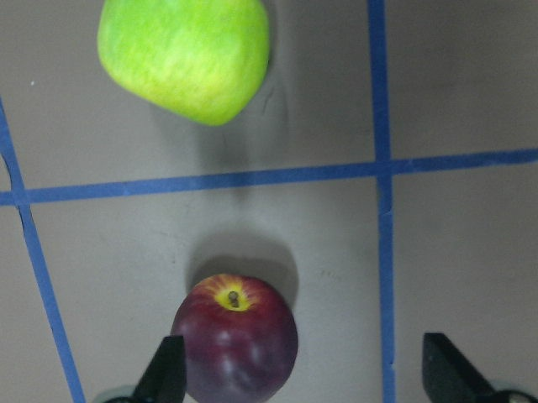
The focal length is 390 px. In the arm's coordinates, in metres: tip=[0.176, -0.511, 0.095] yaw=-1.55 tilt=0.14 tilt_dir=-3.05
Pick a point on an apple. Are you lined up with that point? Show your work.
Apple: at (193, 56)
Where the gripper would land: (288, 245)
Offset right in the picture ≈ -0.042 m
Offset up in the picture ≈ 0.115 m
Picture right, in the arm's axes = (cos(yaw), sin(yaw)) = (cos(-1.55), sin(-1.55)) = (0.021, -1.000)
Picture up, in the arm's axes = (-sin(yaw), cos(yaw)) = (1.000, 0.021)
Move = offset right * picture right + offset up * picture up = -0.042 * (0.021, -1.000) + 0.115 * (1.000, 0.021) = (0.114, 0.044) m
Goal = tip + move = (0.176, -0.511) + (0.114, 0.044) = (0.290, -0.467) m
Length of the move = sqrt(0.114^2 + 0.044^2) = 0.122 m
Lined up (within 0.02 m)? 0.122 >= 0.02, so no
